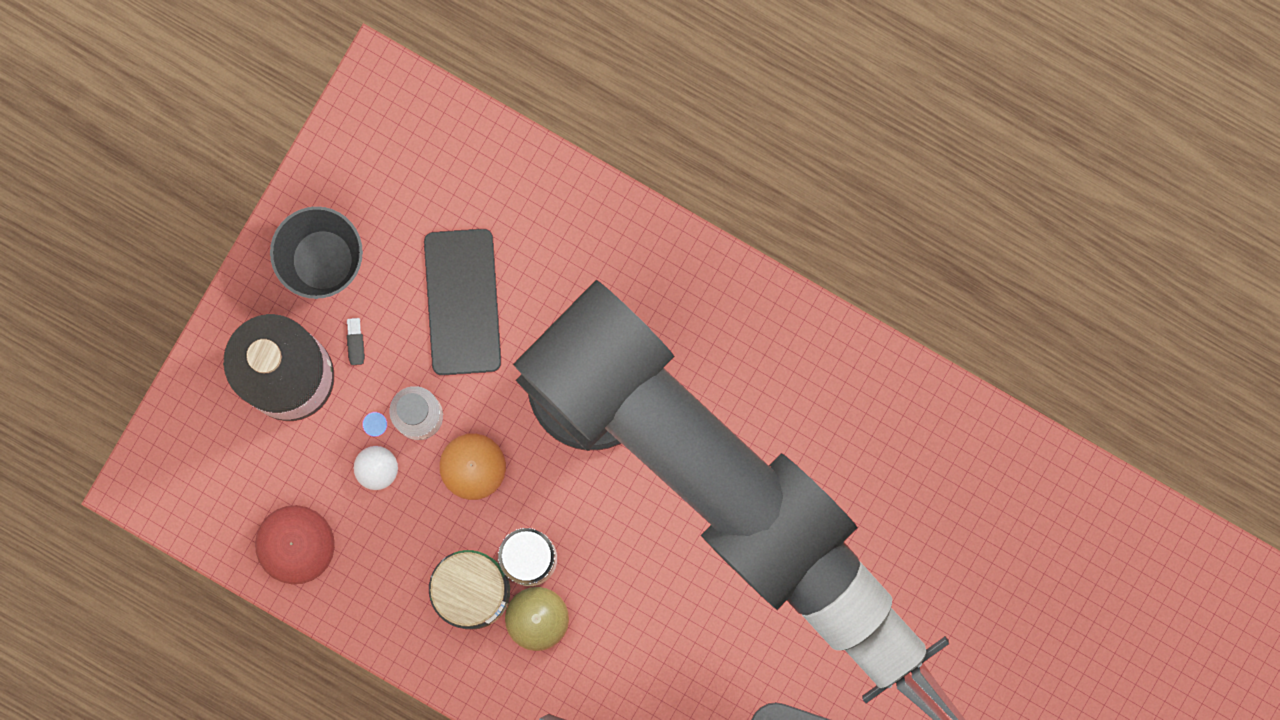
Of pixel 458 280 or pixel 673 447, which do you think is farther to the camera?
pixel 458 280

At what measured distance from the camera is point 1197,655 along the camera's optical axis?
179.42 inches

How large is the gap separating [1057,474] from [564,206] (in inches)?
21.58

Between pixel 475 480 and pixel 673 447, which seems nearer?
pixel 673 447

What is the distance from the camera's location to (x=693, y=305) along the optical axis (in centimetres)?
458.1

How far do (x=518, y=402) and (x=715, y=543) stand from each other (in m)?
0.502

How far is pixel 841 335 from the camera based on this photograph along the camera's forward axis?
4578 millimetres

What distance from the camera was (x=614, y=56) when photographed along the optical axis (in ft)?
18.165

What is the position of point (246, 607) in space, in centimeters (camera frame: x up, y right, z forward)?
(-29.0, -46.2, 549.6)

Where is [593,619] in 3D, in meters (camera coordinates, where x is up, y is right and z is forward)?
(-0.253, -0.045, 4.561)

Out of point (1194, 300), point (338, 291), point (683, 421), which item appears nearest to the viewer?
point (683, 421)

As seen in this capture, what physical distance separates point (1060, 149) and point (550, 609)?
1.272 m

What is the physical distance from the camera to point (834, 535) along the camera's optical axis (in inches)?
162.61

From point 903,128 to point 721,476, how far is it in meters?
1.517

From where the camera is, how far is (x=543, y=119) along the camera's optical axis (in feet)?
18.150

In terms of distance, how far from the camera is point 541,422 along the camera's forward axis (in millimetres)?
4541

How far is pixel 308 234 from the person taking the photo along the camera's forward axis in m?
4.580

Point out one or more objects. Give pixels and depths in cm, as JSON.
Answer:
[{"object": "coin", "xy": [374, 424], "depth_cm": 457.2}]
